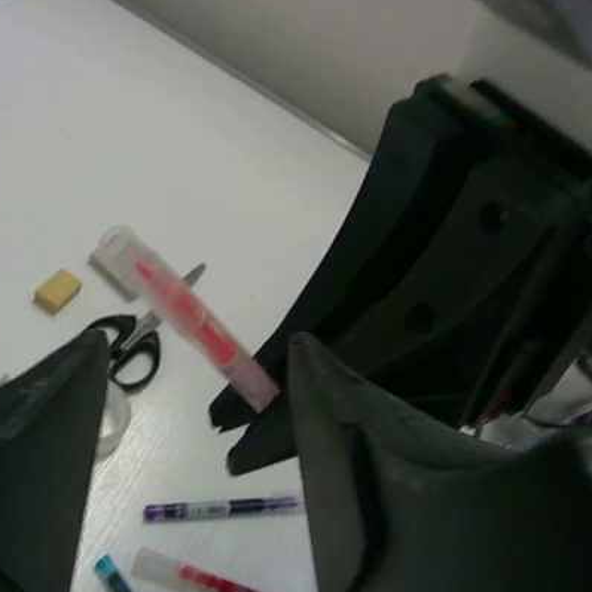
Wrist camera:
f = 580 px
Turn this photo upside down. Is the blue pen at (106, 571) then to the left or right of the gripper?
Right.

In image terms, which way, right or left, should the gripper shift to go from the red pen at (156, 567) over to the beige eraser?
Left.

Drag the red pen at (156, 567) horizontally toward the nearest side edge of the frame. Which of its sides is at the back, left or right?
Right.

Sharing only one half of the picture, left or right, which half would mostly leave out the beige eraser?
Right.

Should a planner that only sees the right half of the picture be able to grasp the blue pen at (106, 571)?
No.

